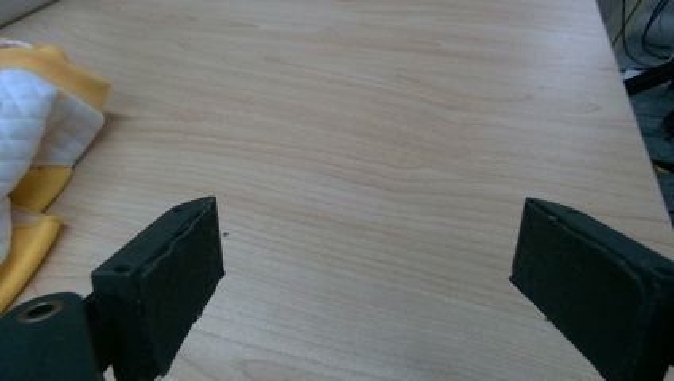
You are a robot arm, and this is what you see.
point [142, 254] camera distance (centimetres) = 6.5
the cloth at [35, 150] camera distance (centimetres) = 18.6
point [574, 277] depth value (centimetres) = 7.4
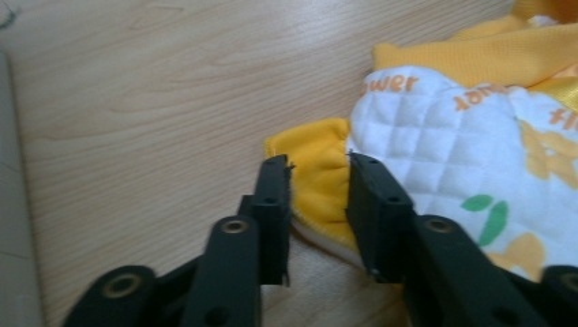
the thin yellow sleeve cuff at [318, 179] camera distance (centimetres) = 9.6
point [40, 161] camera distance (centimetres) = 12.8
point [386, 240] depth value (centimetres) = 7.3
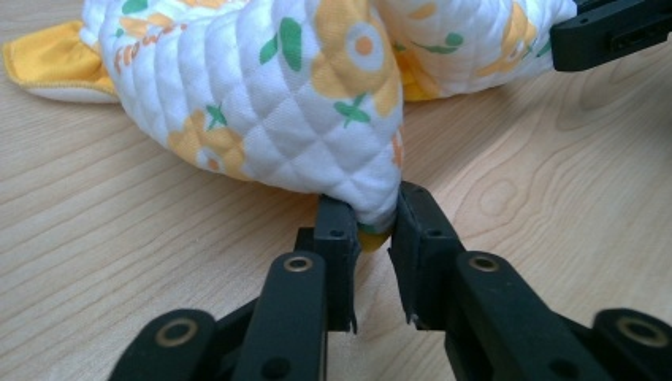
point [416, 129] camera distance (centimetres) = 17.0
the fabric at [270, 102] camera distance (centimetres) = 7.2
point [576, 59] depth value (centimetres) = 15.0
